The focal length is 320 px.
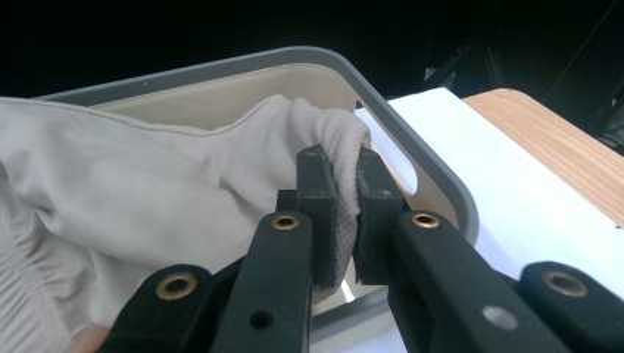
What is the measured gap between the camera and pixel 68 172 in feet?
0.476

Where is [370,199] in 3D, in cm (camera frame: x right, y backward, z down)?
(1.4, -7.8, 0.6)

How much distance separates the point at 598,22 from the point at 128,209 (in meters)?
1.251

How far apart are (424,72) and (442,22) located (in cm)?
20.1

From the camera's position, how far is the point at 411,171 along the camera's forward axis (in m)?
0.269

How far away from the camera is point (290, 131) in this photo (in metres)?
0.138

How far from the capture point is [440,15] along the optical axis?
1.147 m

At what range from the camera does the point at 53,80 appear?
82.6 centimetres

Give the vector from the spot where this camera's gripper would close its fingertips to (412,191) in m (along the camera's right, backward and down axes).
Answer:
(0.050, -0.073, 0.003)

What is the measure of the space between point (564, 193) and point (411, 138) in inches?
6.82

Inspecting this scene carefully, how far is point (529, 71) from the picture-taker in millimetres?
1122

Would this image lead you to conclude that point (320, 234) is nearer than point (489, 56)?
Yes

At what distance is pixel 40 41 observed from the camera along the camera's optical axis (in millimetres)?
761

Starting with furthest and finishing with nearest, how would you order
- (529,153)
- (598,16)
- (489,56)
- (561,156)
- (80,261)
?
1. (489,56)
2. (598,16)
3. (561,156)
4. (529,153)
5. (80,261)

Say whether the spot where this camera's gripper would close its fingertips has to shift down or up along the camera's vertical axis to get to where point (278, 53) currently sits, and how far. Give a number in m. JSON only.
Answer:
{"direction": "up", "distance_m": 0.097}

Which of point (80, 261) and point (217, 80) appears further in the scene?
point (217, 80)

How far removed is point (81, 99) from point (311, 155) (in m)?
0.187

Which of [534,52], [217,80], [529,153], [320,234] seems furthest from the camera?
[534,52]

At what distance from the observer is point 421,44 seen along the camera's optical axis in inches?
47.65

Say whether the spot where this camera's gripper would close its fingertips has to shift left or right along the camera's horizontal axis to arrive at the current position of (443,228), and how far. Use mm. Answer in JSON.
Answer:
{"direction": "right", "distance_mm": 20}

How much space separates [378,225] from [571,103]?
142.8cm

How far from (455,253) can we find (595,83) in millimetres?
1426

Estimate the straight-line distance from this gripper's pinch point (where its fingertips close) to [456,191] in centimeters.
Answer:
6.4

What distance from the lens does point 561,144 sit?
321 millimetres

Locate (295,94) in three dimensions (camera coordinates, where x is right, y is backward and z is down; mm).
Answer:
(-13, -259, -66)

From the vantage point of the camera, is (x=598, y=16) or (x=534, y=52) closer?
(x=598, y=16)

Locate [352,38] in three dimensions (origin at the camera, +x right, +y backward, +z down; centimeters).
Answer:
(13.9, -108.2, -46.6)
